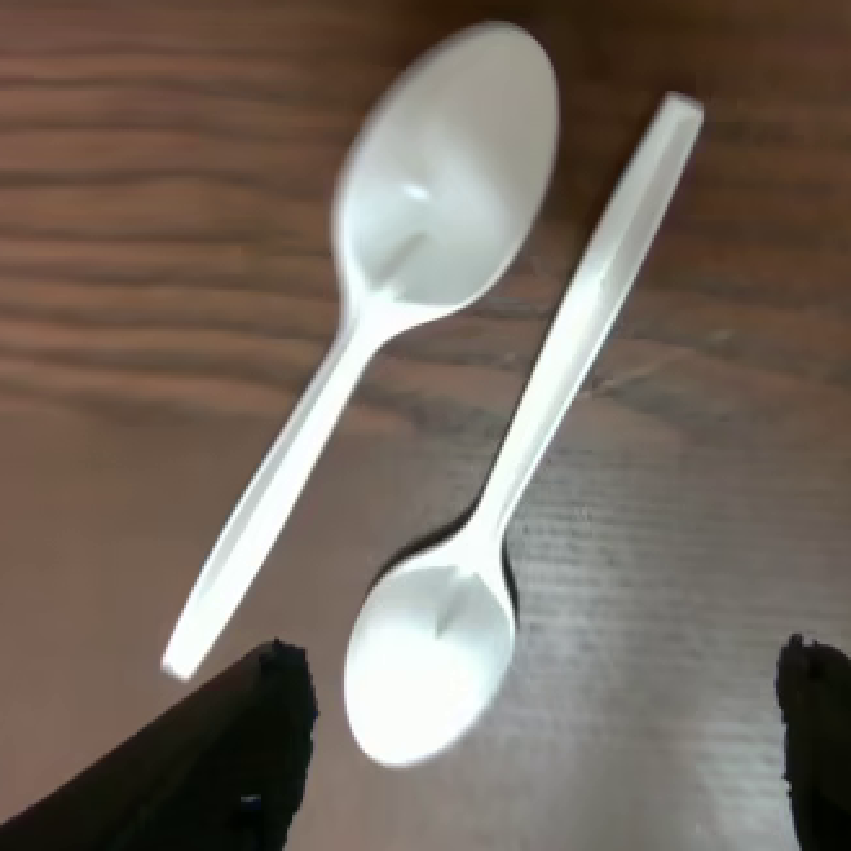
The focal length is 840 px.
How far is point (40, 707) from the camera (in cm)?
21.3
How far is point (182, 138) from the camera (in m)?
0.18
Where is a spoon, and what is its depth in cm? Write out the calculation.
Pixel: (430, 650)
Endpoints: (374, 759), (699, 109)
Size in the image = √((699 − 374)² + (759 − 109)²) = 727 px
Real size ≈ 17.0 cm
Distance = focal length × real size ÷ size in the image = 840 × 17.0 ÷ 727 = 19.6 cm
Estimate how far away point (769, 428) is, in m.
0.18
